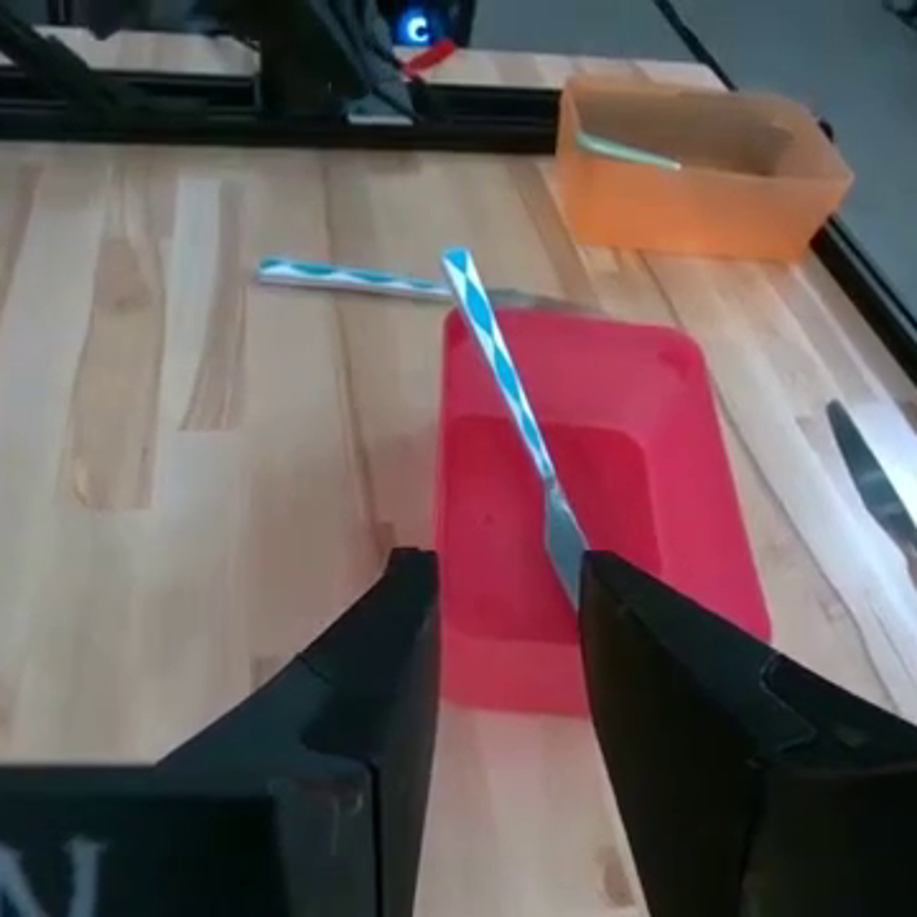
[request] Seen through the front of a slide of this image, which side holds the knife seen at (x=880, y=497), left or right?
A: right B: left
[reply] A: right
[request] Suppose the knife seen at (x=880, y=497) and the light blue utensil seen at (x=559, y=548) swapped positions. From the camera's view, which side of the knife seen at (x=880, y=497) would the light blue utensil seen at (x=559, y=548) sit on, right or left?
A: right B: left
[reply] A: right
